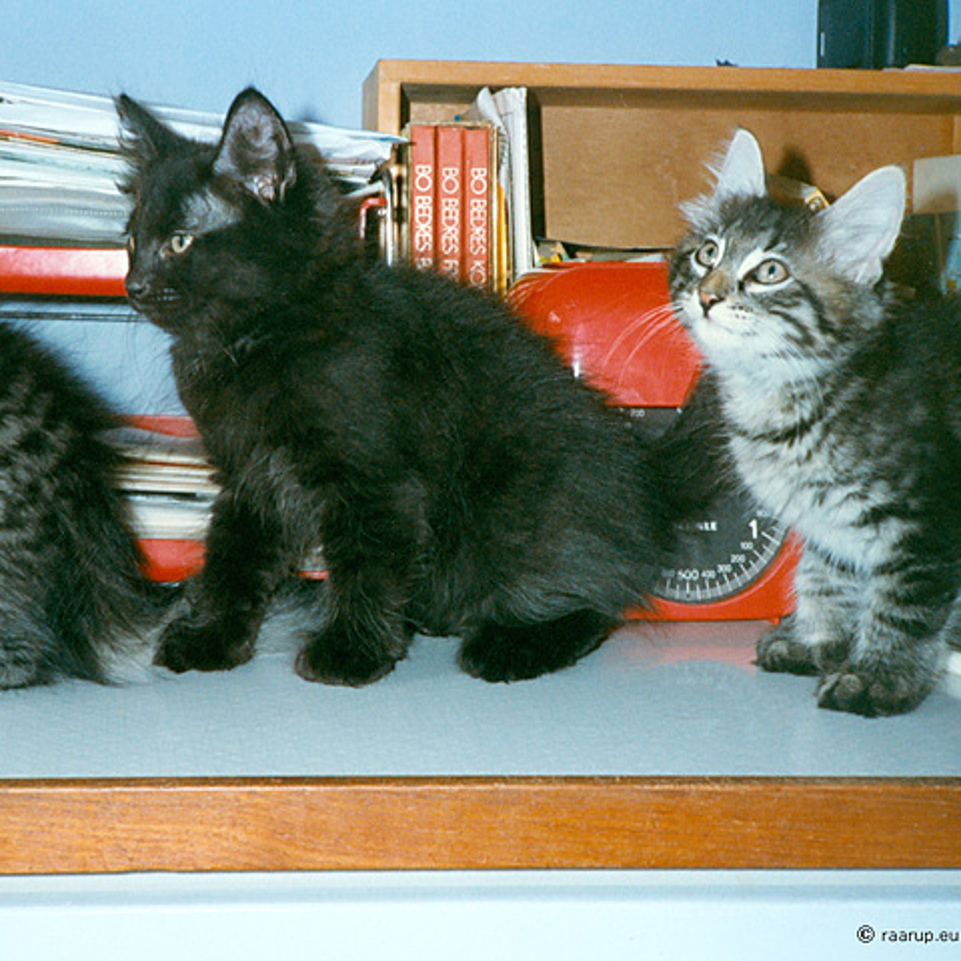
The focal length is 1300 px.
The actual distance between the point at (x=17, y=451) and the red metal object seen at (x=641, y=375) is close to 320 millimetres.
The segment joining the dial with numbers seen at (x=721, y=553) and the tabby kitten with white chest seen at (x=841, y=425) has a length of 113 millimetres.
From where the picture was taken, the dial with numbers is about 684 millimetres away.
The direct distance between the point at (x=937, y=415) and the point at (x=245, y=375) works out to 319 millimetres.
